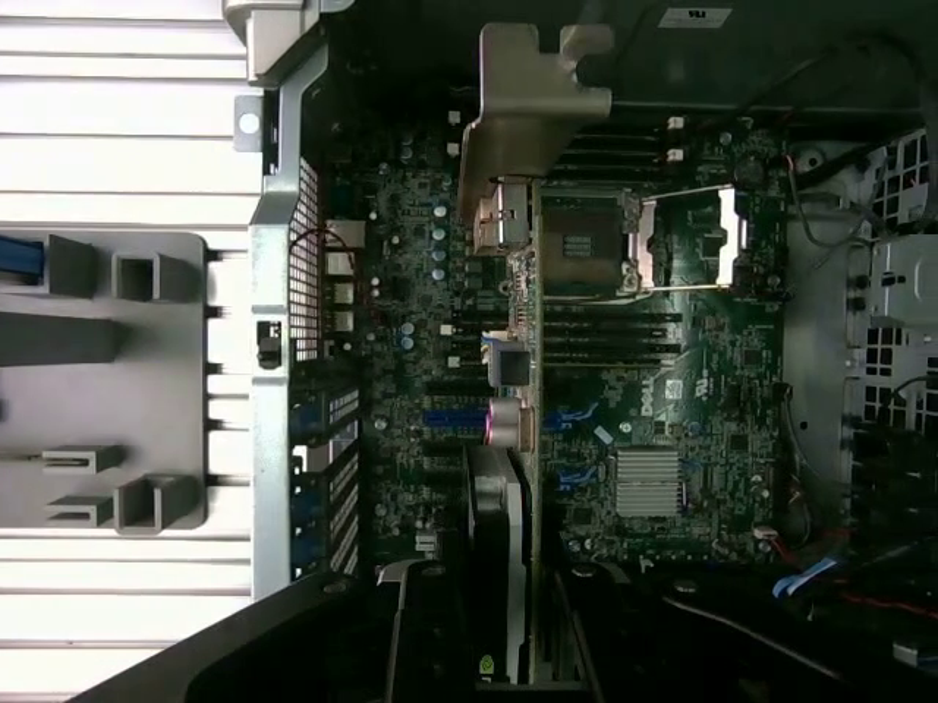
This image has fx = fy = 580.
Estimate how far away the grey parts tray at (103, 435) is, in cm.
39.7
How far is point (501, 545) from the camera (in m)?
0.127
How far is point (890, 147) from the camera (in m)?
0.377
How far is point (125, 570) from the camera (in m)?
0.407
